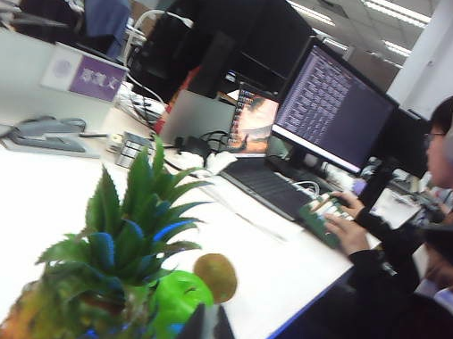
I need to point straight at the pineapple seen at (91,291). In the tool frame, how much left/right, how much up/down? 9.2 cm to the left; 12.6 cm down
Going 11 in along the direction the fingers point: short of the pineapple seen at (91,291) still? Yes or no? no
